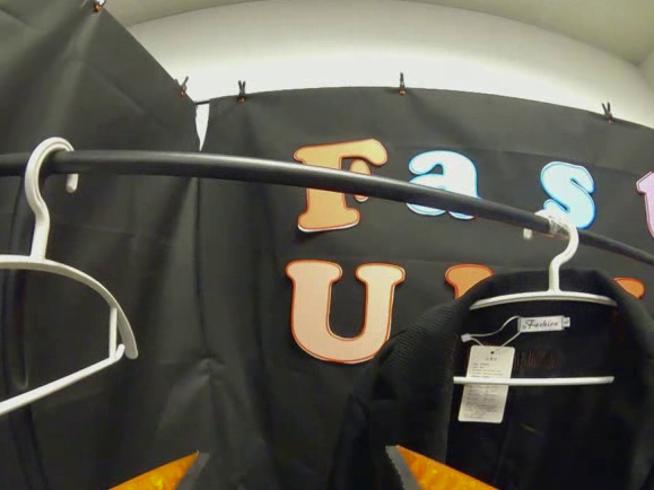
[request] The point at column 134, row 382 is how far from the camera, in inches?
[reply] Around 28.8in.
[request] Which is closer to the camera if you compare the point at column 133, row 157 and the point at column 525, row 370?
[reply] The point at column 133, row 157 sits closer.
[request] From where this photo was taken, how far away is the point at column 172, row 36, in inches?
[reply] It's roughly 60.6in from the lens.
